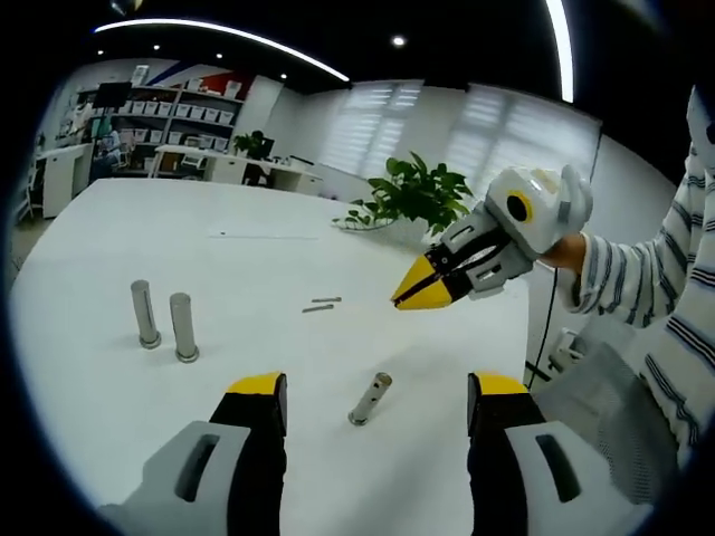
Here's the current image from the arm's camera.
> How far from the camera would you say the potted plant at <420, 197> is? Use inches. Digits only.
31.5
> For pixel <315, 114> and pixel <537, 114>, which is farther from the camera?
pixel <315, 114>
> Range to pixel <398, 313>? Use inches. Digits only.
15.9
